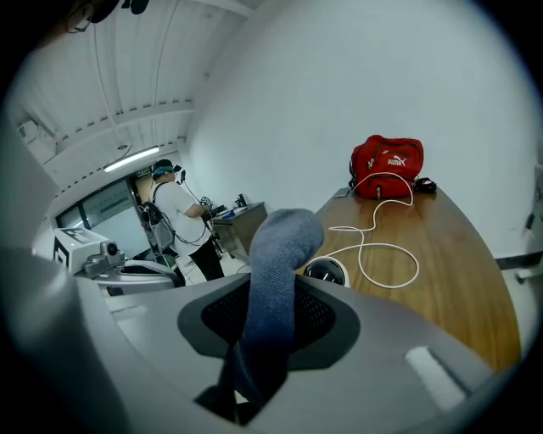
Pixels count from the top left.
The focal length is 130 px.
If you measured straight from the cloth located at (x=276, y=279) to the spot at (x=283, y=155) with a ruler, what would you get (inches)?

Measured point to point, the cloth located at (x=276, y=279) and the spot at (x=283, y=155) are 45.6 inches apart.

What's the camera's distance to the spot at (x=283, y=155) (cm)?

From the viewpoint of this photo, the spot at (x=283, y=155) is 109.0 centimetres away.

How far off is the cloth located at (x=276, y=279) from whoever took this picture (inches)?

In camera coordinates, the cloth located at (x=276, y=279) has a depth of 3.2 inches.

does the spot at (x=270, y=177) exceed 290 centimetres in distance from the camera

No

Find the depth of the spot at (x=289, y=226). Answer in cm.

The camera is separated from the spot at (x=289, y=226) by 10.1 centimetres.

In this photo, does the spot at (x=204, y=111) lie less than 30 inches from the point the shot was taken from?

No

